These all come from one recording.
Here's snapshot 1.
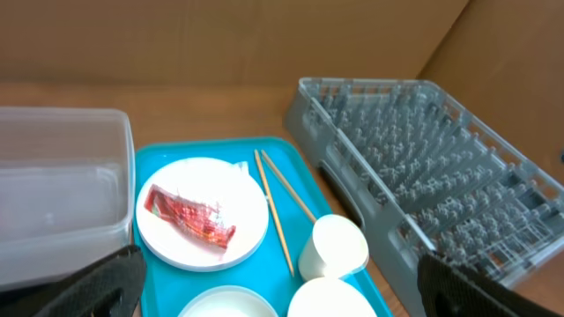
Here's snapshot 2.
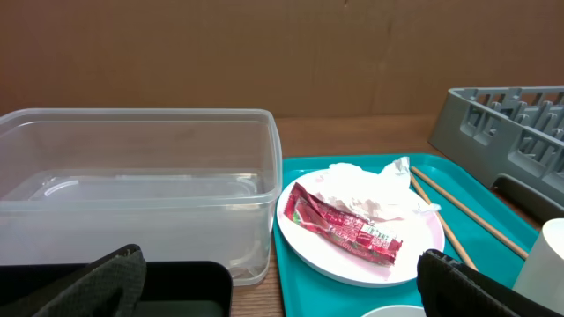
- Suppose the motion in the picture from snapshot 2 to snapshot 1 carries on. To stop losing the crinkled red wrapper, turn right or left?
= left
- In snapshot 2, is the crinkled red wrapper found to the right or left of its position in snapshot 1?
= right
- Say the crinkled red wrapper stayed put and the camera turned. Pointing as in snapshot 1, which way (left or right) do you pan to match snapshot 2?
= left
